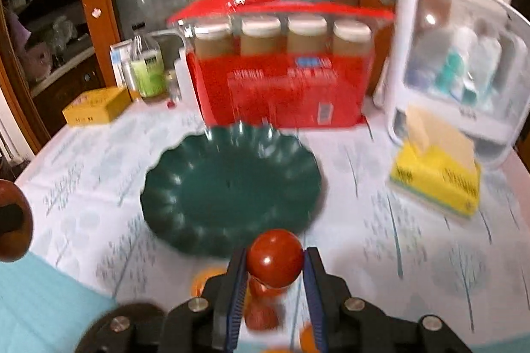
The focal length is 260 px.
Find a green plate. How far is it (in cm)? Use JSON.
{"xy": [241, 180], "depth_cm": 36.0}
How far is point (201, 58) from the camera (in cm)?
33.6
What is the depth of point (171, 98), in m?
0.554
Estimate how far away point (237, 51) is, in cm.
34.6
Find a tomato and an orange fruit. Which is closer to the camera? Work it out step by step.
Tomato: at (274, 254), depth: about 10.8 cm
Orange fruit: at (308, 346), depth: about 19.7 cm
Compare the depths: 10.8 < 19.7
Closer: tomato
